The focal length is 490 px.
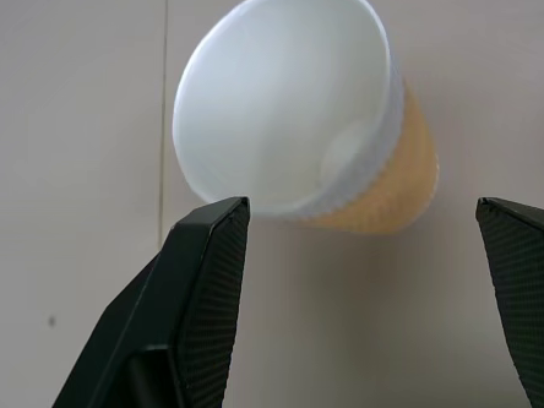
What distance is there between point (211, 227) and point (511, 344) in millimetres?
60

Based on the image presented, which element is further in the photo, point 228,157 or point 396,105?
point 228,157

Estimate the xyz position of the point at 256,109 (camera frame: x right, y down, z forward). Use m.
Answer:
(-0.005, -0.034, 0.175)

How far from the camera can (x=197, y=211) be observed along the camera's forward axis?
0.305 feet

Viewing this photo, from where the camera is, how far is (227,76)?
0.17 meters

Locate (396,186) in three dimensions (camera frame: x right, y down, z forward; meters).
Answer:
(0.039, -0.005, 0.147)

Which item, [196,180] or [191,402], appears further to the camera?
[196,180]

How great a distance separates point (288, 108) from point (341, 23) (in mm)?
43

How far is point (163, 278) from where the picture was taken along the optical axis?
0.07 m

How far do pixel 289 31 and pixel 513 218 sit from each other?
10.6cm

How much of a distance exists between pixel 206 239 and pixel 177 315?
0.048ft

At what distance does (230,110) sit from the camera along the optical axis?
168 mm

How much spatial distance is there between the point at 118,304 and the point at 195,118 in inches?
3.88

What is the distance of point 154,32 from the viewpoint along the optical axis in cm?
32.0

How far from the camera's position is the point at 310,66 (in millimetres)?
174

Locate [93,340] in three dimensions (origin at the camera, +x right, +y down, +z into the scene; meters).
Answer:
(-0.023, 0.017, 0.065)

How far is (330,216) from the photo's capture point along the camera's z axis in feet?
0.47

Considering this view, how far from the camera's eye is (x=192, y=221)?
3.25 inches

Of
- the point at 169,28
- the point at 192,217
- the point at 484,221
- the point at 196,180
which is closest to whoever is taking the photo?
the point at 192,217

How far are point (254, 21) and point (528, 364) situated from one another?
13.0 centimetres

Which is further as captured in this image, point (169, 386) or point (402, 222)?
point (402, 222)

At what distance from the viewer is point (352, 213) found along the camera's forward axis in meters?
0.15

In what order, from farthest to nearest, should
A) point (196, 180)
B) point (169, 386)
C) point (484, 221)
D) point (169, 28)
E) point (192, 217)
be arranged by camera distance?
point (169, 28), point (196, 180), point (484, 221), point (192, 217), point (169, 386)
